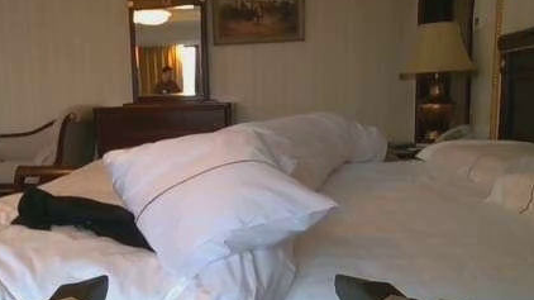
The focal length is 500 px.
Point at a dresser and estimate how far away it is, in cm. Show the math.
Pixel: (127, 125)
Opposite edges: (96, 132), (232, 115)
Span in pixels = √((232 − 96)² + (132 − 115)²) = 137 px
True span ≈ 110.6 cm
Distance from the camera = focal length × true span / span in pixels = 500 × 110.6 / 137 = 403.6 cm
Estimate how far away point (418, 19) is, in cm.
388.8
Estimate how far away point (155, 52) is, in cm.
429.0
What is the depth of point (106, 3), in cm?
429.8
